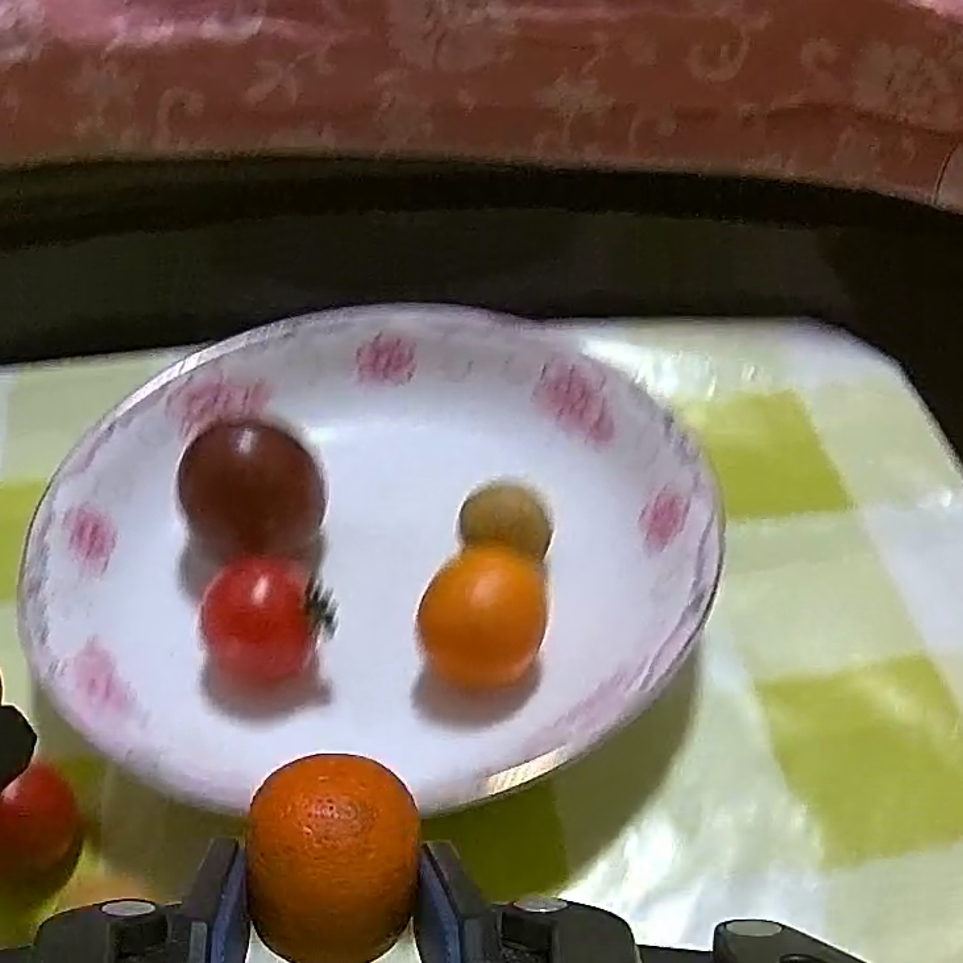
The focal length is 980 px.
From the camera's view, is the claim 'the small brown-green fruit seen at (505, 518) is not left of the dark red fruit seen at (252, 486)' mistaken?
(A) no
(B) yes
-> A
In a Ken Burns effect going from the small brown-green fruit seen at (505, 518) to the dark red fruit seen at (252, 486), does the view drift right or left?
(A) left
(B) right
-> A
